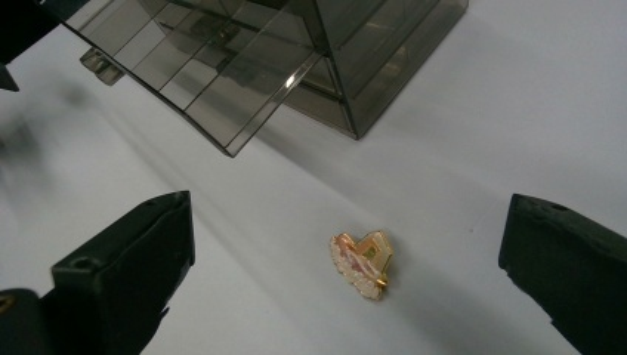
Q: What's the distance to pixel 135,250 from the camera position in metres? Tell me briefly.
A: 0.062 meters from the camera.
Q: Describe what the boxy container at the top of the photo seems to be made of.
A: It seems to be made of smoky, see-through plastic.
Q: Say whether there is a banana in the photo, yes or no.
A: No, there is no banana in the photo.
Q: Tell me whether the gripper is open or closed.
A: The gripper is open, with its two dark fingers spread wide apart.
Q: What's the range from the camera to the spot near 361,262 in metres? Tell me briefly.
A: About 0.162 meters.
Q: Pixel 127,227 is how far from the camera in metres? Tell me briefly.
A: Pixel 127,227 sits about 0.067 meters away.
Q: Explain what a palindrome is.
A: A palindrome is a word or phrase that reads the same forwards and backwards, such as "level".
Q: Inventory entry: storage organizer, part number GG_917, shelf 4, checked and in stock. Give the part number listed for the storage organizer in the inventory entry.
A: GG_917
